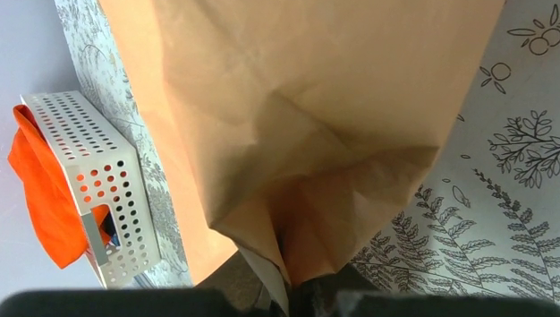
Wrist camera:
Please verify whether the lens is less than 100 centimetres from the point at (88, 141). Yes
